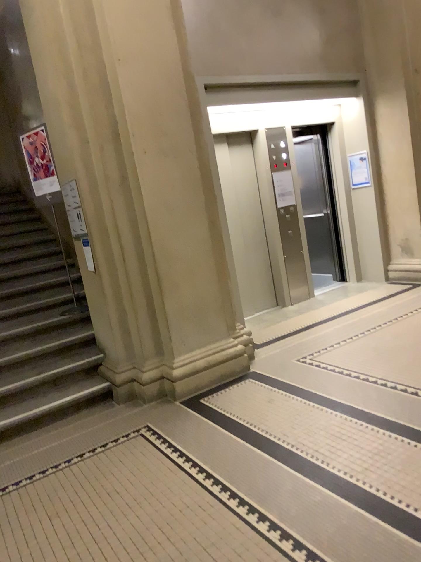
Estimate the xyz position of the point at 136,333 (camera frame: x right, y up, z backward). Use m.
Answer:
(-0.60, -0.48, -3.81)

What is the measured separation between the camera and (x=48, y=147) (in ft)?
13.7

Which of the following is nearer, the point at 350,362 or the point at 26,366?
the point at 350,362

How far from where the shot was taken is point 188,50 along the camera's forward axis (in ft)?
13.0

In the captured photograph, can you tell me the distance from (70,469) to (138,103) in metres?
2.55

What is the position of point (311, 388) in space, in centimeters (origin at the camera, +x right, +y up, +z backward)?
(73, -81, -333)

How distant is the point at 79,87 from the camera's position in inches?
138

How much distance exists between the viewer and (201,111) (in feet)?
12.8

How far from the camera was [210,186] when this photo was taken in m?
3.92

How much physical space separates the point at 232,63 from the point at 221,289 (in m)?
2.54

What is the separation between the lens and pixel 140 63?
344cm

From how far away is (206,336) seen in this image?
3.87 meters

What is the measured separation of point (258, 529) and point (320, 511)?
0.93 ft

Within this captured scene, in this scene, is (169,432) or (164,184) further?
(164,184)

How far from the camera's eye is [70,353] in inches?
167

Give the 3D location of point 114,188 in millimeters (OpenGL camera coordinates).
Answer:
(-738, 665, -3598)

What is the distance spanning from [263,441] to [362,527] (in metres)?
0.86

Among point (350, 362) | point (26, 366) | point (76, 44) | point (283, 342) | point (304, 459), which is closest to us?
point (304, 459)

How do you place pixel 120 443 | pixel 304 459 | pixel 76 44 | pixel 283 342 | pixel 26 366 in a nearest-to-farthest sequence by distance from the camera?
pixel 304 459 < pixel 120 443 < pixel 76 44 < pixel 26 366 < pixel 283 342

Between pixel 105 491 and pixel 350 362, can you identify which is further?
pixel 350 362

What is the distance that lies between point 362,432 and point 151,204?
2137 millimetres

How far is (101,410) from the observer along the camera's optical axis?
364cm

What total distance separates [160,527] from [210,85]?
4.09m
